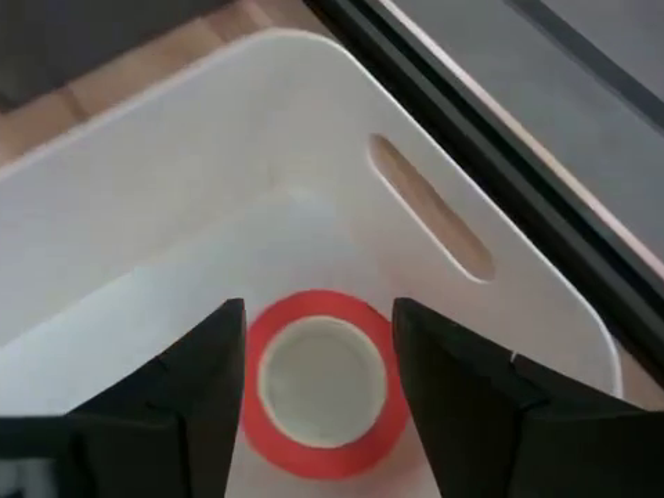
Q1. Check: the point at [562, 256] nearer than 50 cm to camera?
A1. Yes

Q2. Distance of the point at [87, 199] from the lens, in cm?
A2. ~14.1 cm

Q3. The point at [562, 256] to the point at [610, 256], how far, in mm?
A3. ~18 mm

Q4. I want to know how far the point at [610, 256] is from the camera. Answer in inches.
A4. ~8.0 in

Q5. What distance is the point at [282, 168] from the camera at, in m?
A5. ~0.191 m

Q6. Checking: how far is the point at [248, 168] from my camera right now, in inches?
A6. ~7.2 in

